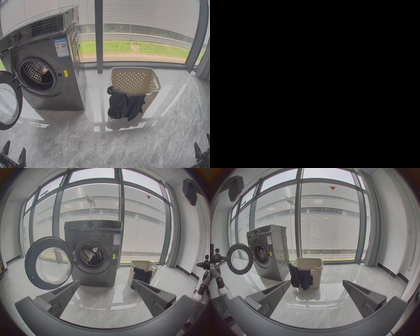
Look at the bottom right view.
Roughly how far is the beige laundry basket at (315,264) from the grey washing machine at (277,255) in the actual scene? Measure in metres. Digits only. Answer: 0.552
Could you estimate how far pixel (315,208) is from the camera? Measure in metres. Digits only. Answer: 1.005
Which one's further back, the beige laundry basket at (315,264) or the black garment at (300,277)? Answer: beige laundry basket
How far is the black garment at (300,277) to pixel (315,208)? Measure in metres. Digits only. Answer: 1.280
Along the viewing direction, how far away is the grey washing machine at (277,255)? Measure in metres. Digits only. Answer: 0.689
